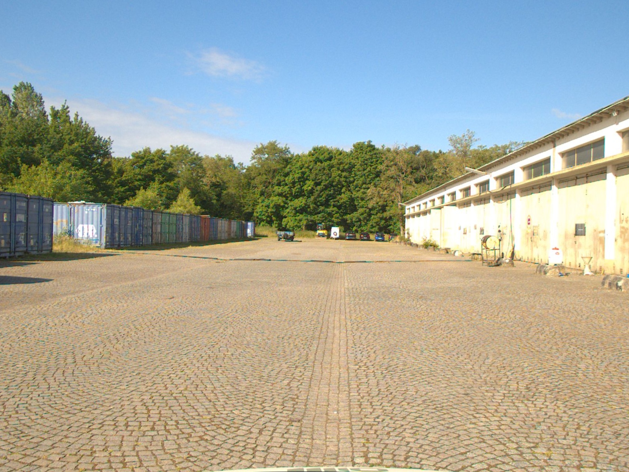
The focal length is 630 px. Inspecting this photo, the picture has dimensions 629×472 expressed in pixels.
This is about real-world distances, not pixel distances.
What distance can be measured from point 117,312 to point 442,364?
616cm

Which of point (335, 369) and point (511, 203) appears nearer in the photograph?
point (335, 369)

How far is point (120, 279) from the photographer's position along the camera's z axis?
18.5m

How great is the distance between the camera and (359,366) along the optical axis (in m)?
7.34

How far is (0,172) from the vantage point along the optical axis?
6748 centimetres

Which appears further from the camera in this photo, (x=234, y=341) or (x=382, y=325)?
(x=382, y=325)

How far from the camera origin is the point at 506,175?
3776cm

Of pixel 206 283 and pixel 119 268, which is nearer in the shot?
pixel 206 283

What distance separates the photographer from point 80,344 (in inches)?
305

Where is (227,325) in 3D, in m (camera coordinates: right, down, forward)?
(-1.37, 1.33, 9.95)

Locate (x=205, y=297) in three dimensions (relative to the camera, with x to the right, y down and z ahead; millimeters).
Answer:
(-2363, 1261, 13661)

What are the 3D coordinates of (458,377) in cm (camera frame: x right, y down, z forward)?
(156, 146, 689)

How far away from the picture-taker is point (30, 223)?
90.6 feet

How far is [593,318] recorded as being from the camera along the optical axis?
36.9 ft

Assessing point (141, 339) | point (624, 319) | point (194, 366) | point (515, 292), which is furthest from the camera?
point (515, 292)

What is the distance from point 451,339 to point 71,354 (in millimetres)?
5095

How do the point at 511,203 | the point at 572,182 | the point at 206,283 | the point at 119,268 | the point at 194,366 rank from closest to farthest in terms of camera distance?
the point at 194,366, the point at 206,283, the point at 119,268, the point at 572,182, the point at 511,203

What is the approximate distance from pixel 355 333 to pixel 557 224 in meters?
21.5

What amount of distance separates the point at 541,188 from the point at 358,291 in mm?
17746

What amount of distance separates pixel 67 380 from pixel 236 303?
21.8 feet

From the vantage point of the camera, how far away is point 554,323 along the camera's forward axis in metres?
10.6

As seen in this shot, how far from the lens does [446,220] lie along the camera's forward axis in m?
52.9

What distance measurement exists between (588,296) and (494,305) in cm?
327
